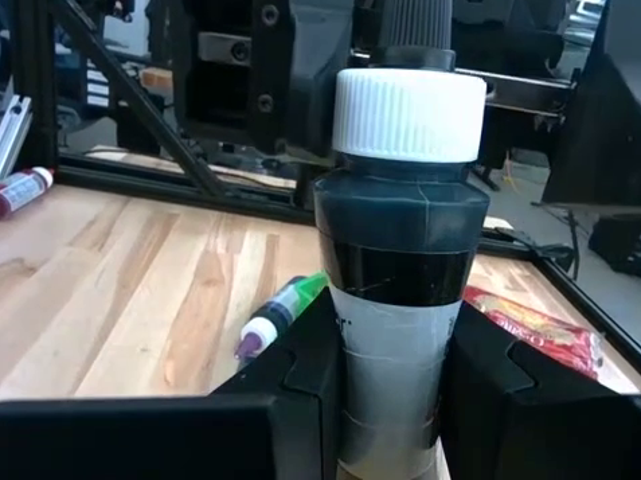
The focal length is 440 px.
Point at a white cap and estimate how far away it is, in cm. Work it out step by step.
Location: (407, 110)
Endpoints: (334, 110), (482, 120)
Span in pixels = sqrt((482 - 334)**2 + (120 - 110)**2) = 148 px
Actual span ~ 2.7 cm
Distance from the camera = focal length * actual span / span in pixels = 440 * 2.7 / 148 = 8.0 cm
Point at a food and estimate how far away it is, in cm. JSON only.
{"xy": [569, 343], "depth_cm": 46.6}
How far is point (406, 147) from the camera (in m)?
0.075
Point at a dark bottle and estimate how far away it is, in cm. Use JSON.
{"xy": [401, 210], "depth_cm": 7.4}
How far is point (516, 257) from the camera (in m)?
0.697
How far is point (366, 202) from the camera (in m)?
0.075
